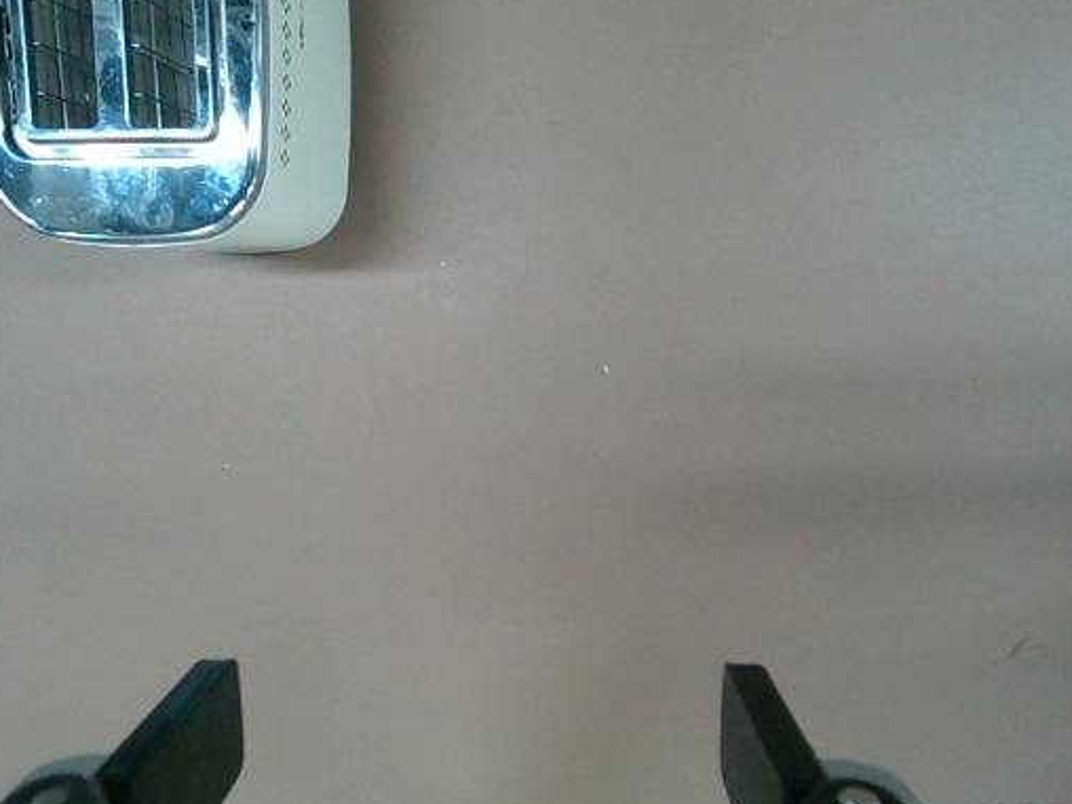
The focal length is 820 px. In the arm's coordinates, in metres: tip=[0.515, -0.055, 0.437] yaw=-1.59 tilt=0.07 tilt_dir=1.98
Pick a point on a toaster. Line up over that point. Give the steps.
Toaster: at (161, 30)
Spot straight below the gripper: (558, 417)
Offset right in the image ~ -0.203 m
Offset up in the image ~ 0.233 m
Image right, in the arm's axes = (cos(yaw), sin(yaw)) = (cos(-1.59), sin(-1.59)) = (-0.019, -1.000)
Image up, in the arm's axes = (-sin(yaw), cos(yaw)) = (1.000, -0.019)
Move = offset right * image right + offset up * image up = -0.203 * (-0.019, -1.000) + 0.233 * (1.000, -0.019) = (0.237, 0.199) m
New position = tip + move = (0.515, -0.055) + (0.237, 0.199) = (0.752, 0.144) m
Distance to move = sqrt(0.237**2 + 0.199**2) = 0.309 m
Lined up to begin with (within 0.02 m)? 0.309 >= 0.02, so no
